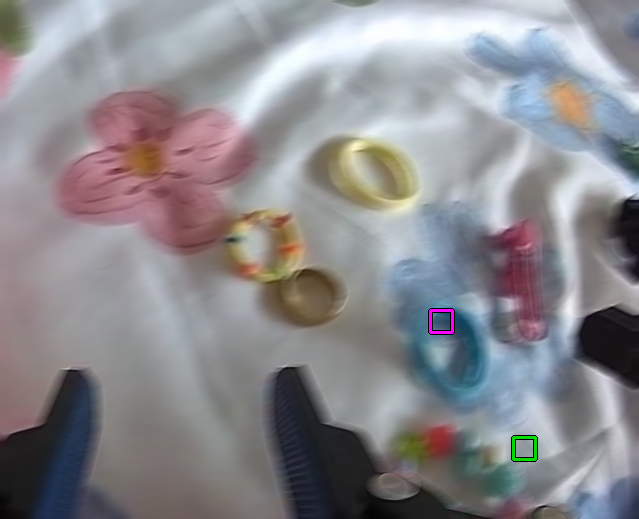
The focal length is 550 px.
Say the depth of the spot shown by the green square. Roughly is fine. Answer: 21 centimeters
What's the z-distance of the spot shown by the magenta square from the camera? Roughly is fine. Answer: 23 centimeters
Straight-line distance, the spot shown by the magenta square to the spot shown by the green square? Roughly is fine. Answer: 7 centimeters
